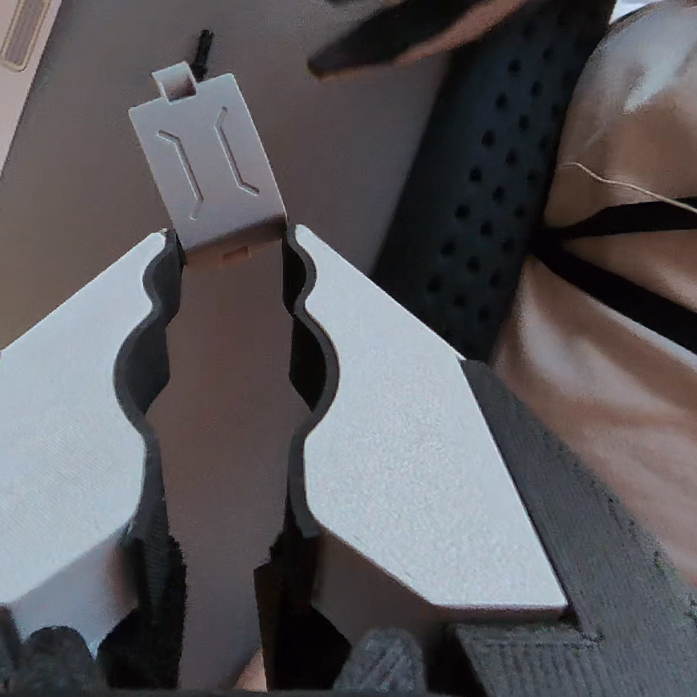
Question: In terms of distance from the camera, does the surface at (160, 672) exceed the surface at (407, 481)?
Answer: yes

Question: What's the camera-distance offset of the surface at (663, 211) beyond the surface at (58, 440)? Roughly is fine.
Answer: around 26 centimeters

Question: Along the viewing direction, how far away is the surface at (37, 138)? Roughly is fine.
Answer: around 22 centimeters

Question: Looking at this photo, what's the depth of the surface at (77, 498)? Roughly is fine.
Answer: around 7 centimeters

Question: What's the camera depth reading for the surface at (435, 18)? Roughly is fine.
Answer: around 18 centimeters

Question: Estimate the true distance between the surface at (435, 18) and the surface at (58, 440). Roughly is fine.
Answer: around 16 centimeters

